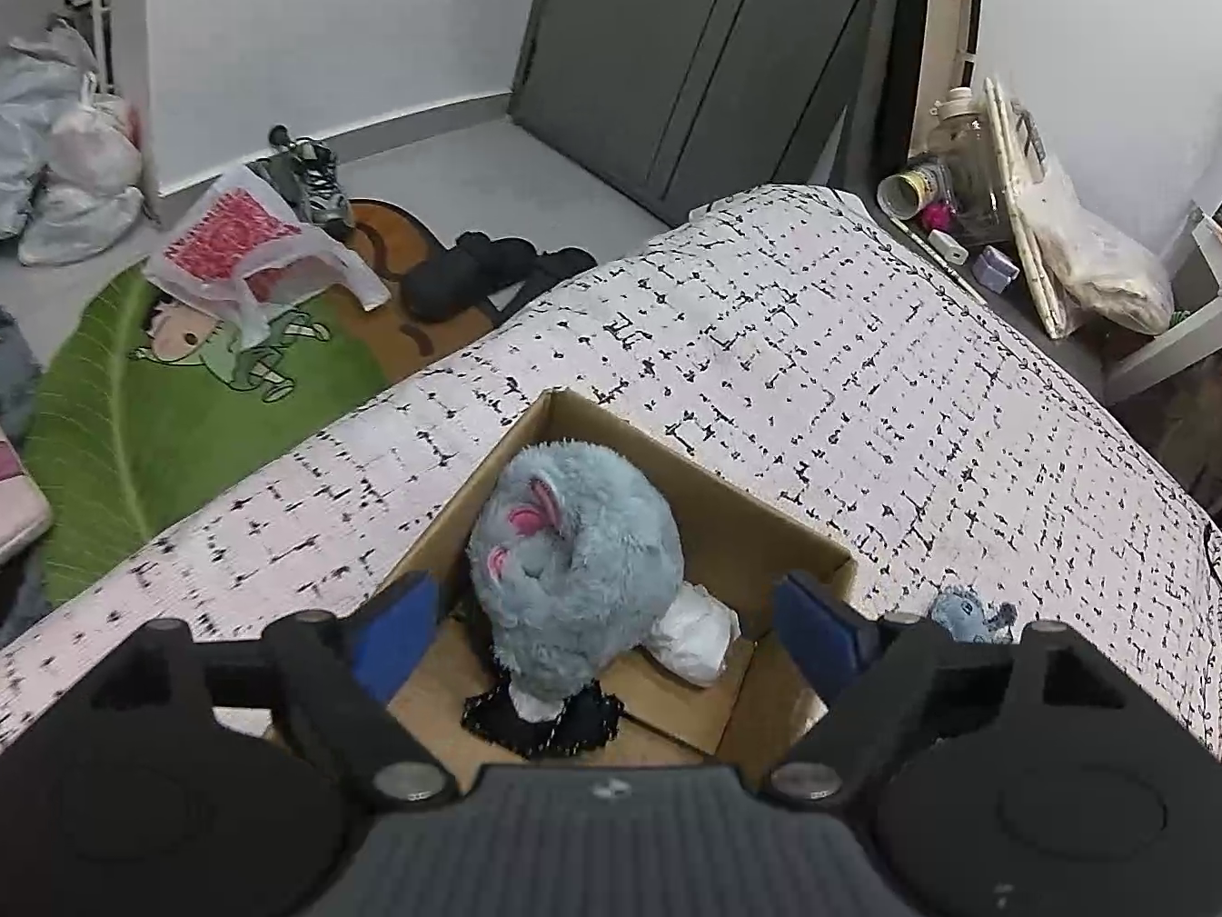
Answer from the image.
Pushing the white bag @ (240, 256) from its left side in the image, would it travel toward the edge or the middle of the photo?
[1] the middle
[2] the edge
=> 1
Measured horizontally, which side edge of the photo is a shorter distance from the white bag @ (240, 256): left or right?
[1] left
[2] right
=> 1
